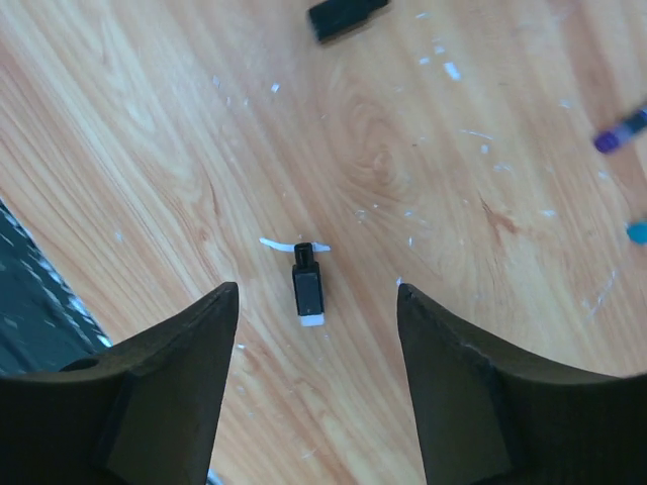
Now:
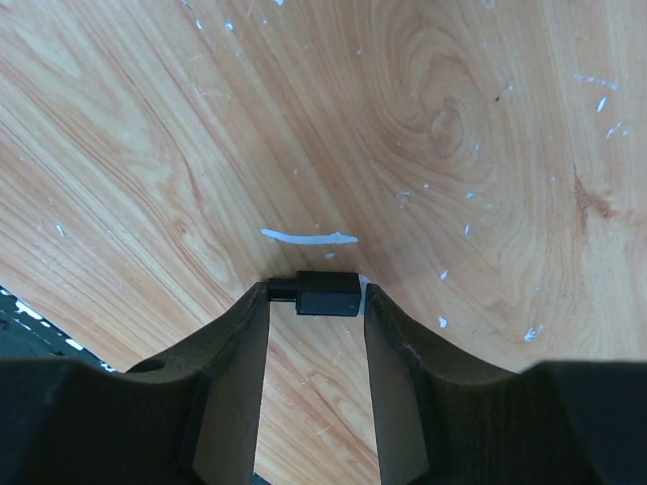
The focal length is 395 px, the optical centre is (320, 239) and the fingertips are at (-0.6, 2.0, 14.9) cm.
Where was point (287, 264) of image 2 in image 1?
[278, 268]
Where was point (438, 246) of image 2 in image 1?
[390, 255]
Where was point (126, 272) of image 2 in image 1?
[158, 273]
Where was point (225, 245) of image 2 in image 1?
[233, 250]
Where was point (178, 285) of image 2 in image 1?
[195, 285]
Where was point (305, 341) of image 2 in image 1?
[292, 343]
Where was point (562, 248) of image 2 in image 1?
[487, 258]
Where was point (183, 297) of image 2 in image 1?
[197, 295]
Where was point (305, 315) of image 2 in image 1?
[292, 316]
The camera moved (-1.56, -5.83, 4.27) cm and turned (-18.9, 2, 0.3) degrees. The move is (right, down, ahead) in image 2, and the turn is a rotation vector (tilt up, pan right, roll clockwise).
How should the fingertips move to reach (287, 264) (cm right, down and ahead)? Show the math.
In image 1: (278, 268)
Lens distortion: small
Without the rotation = (278, 268) rotated by (18.9, -2, -0.3) degrees = (262, 135)
Shift in y = 135 - 264 = -129 px
Pixels from centre = 135 - 239 = -104 px
Depth = (focal length * move down - pixels from centre * move ahead) / shift = (395 * (-5.83) - (-104) * 4.27) / (-129) = (-2302.85 - (-444.08)) / (-129) = -1858.77 / (-129) = 14.4 cm
Right of the camera = (x - centre x) * depth / focal length = (287 - 320) * 14.4 / 395 = -1.2 cm
Down from the camera = (y - centre y) * depth / focal length = (264 - 239) * 14.4 / 395 = 0.9 cm
From the fingertips = (right, down, depth) - fingertips = (-1.2, 0.9, 14.4) - (-0.6, 2.0, 14.9) = (-0.6, -1.1, -0.5) cm
If I closed now, would that point be between the fingertips? maybe
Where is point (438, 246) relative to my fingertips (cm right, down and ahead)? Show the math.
In image 1: (390, 255)
Lens distortion: small
Without the rotation = (390, 255) rotated by (18.9, -2, -0.3) degrees = (378, 121)
Shift in y = 121 - 246 = -125 px
Pixels from centre = 121 - 239 = -118 px
Depth = (focal length * move down - pixels from centre * move ahead) / shift = (395 * (-5.83) - (-118) * 4.27) / (-125) = (-2302.85 - (-503.86)) / (-125) = -1798.99 / (-125) = 14.4 cm
Right of the camera = (x - centre x) * depth / focal length = (438 - 320) * 14.4 / 395 = 4.3 cm
Down from the camera = (y - centre y) * depth / focal length = (246 - 239) * 14.4 / 395 = 0.3 cm
From the fingertips = (right, down, depth) - fingertips = (4.3, 0.3, 14.4) - (-0.6, 2.0, 14.9) = (4.9, -1.7, -0.5) cm
If I closed now, would that point be between the fingertips? maybe
